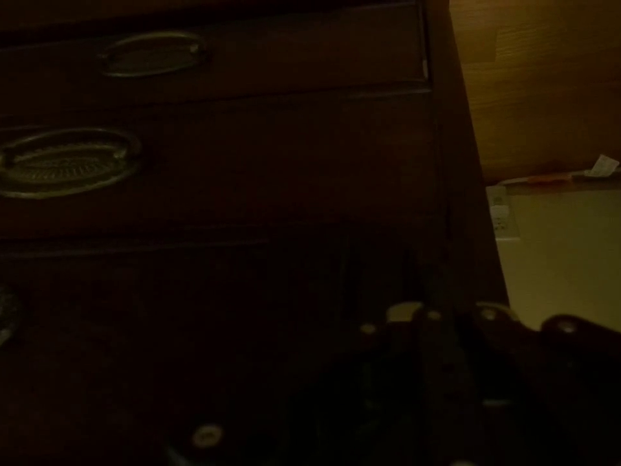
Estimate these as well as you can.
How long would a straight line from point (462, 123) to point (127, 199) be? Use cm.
Around 19.9 cm, point to point.
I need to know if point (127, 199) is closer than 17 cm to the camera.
no
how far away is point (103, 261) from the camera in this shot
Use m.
Close to 0.228 m.
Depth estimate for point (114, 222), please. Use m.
0.266 m, roughly.
